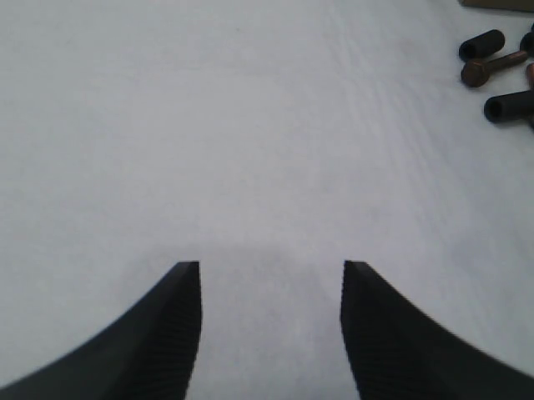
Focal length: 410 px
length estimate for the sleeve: 0.038 m.
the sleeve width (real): 0.017 m.
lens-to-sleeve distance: 0.316 m.
